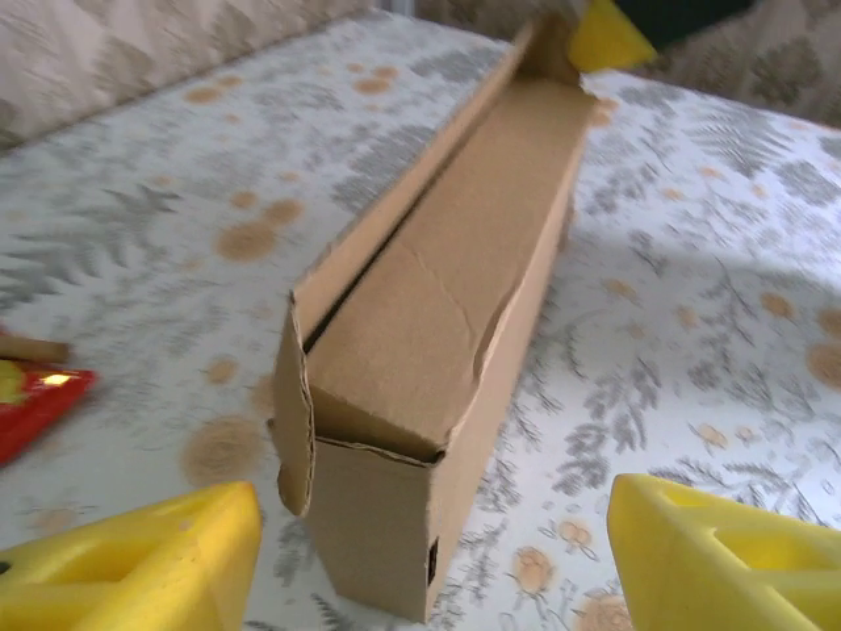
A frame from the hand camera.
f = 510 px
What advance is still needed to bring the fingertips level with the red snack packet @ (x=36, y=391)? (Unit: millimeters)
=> 147mm.
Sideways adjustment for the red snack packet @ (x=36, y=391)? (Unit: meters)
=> Left by 0.202m.
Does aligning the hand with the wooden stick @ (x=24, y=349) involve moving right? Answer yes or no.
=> No.
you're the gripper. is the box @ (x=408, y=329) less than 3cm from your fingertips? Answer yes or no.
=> No.
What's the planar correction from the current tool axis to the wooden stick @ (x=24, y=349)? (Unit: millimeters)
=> Left by 222mm, down by 66mm.
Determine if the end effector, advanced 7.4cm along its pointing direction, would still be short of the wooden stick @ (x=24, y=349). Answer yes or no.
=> Yes.
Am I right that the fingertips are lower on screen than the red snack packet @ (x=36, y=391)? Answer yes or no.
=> Yes.
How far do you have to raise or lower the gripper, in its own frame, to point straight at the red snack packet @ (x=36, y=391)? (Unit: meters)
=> Down by 0.076m.
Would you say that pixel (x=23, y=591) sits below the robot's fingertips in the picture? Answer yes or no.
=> Yes.
